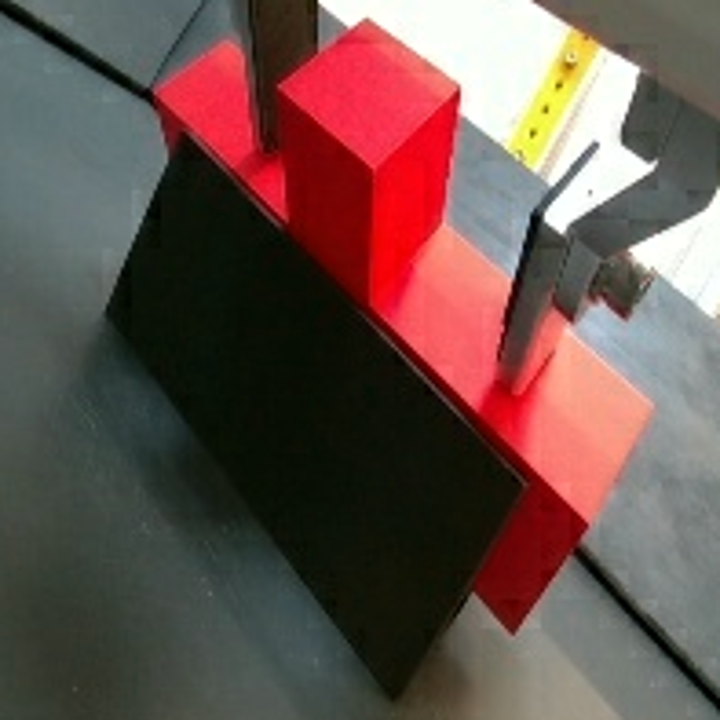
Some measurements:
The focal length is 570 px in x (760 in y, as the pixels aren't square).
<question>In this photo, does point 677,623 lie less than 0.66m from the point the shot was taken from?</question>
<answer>Yes</answer>
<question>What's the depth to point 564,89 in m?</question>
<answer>0.516m</answer>
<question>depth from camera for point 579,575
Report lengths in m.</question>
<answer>0.314m</answer>
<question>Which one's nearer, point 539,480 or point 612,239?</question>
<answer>Point 612,239</answer>
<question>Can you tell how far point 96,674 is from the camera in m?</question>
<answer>0.089m</answer>
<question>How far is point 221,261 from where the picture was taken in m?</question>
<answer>0.156m</answer>
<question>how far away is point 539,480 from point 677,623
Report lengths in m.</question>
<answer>0.253m</answer>
